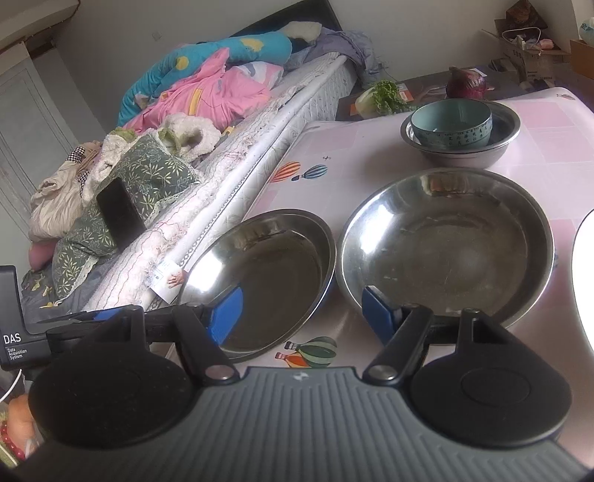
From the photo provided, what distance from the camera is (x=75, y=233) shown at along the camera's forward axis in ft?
1.599

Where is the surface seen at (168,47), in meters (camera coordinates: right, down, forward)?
(-1.165, -1.553, 1.860)

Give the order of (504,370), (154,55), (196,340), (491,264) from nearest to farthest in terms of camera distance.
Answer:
(504,370), (196,340), (491,264), (154,55)

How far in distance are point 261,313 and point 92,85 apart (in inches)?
145.88

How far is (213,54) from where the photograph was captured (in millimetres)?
804

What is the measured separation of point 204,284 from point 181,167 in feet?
1.034

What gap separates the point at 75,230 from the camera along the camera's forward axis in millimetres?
497

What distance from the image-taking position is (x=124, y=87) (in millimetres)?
2271

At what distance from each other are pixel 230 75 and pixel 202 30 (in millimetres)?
1381

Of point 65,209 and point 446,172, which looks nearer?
point 446,172

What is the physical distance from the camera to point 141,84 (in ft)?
3.096

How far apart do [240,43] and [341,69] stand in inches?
22.51

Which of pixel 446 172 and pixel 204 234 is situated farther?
pixel 204 234

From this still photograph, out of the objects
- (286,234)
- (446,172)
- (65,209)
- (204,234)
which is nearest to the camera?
(446,172)

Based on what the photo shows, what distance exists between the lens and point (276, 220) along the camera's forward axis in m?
0.331

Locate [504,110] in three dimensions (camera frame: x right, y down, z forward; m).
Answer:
(0.278, -0.157, 0.281)

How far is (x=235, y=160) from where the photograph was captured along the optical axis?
578 mm

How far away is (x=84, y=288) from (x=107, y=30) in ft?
9.896

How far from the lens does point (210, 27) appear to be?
5.508 ft

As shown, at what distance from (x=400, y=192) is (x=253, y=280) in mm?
195

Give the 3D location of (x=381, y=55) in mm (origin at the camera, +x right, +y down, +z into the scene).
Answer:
(533, -1127, 1544)

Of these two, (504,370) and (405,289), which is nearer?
(504,370)

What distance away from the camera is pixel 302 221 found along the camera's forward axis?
1.015 feet
